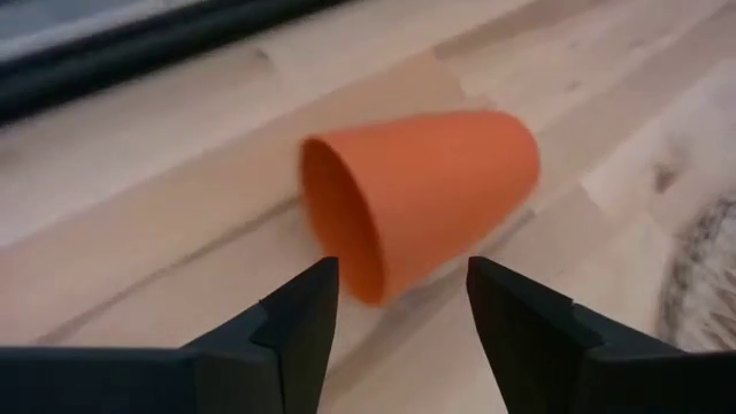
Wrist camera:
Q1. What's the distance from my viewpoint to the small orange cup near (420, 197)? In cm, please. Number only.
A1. 15.3

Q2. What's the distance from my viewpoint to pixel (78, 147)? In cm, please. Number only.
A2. 18.5

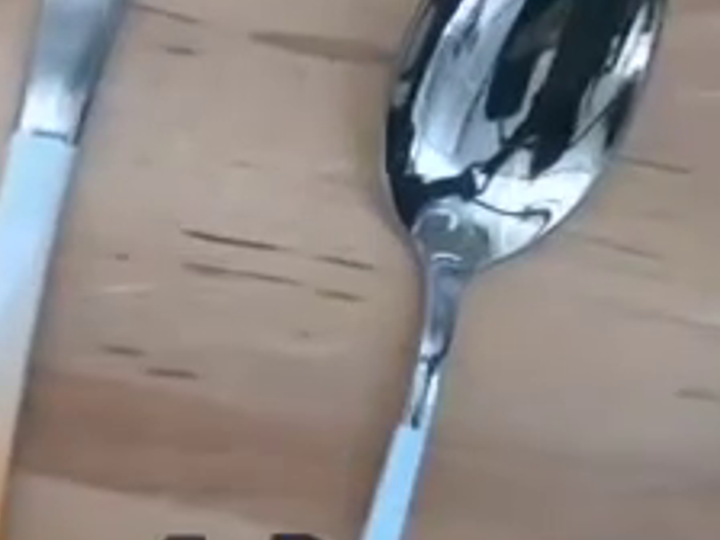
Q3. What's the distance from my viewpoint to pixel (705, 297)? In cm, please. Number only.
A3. 17.5

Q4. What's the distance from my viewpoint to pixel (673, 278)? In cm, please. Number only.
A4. 17.4

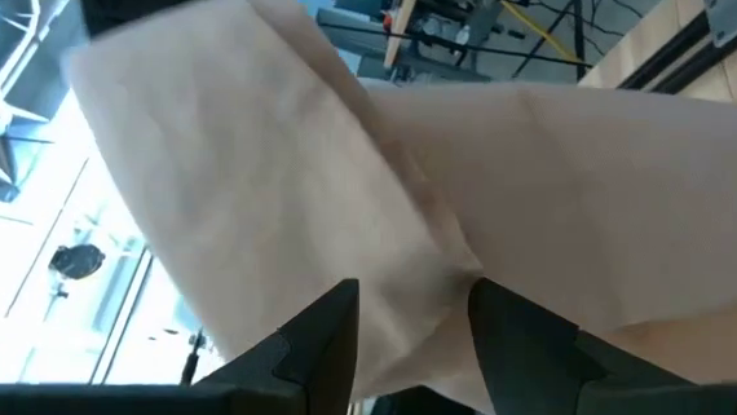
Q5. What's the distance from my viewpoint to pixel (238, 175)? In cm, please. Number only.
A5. 12.3

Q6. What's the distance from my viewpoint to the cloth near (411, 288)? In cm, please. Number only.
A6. 10.9

